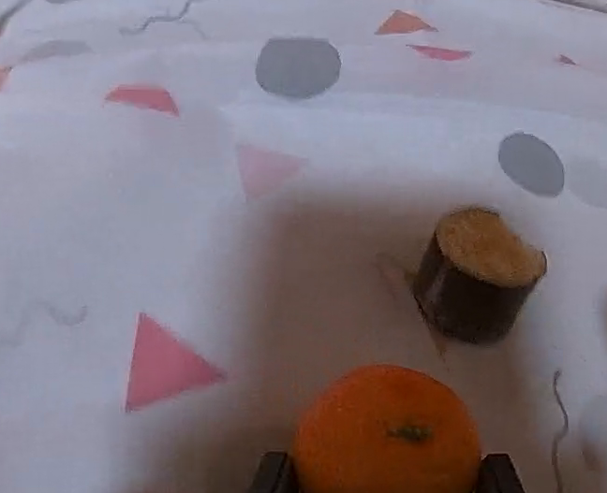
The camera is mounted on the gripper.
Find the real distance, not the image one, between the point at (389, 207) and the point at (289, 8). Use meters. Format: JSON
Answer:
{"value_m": 0.12}
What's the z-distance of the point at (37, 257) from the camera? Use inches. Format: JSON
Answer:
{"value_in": 6}
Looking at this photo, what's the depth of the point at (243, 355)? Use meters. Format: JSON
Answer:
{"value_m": 0.14}
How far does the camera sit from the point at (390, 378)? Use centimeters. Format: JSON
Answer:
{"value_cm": 11}
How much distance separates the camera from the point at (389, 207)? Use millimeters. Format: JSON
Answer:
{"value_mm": 189}
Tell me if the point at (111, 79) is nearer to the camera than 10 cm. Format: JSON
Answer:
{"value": false}
